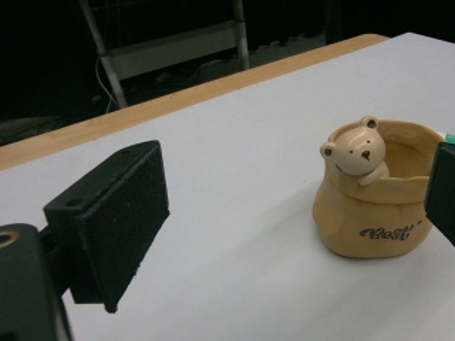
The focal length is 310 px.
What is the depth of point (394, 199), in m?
0.182
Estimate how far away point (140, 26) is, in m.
1.782
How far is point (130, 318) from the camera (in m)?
0.198
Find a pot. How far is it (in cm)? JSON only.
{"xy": [376, 206], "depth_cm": 18.8}
